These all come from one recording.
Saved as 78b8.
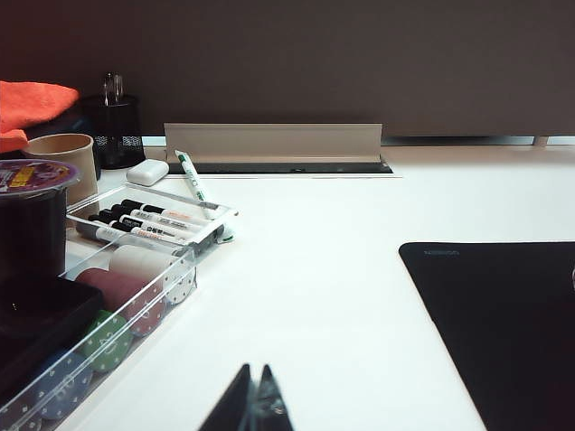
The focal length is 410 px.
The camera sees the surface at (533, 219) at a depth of 0.504 m.
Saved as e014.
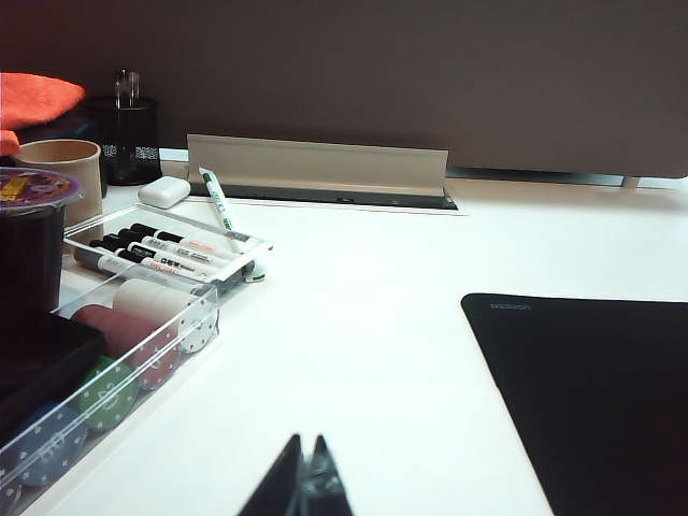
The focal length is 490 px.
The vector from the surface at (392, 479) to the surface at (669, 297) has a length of 0.362 m.
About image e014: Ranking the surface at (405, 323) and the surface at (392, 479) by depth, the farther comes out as the surface at (405, 323).
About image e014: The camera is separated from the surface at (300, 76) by 0.674 m.
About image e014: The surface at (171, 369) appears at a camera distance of 0.325 m.
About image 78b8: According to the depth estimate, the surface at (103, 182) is 0.606 m from the camera.
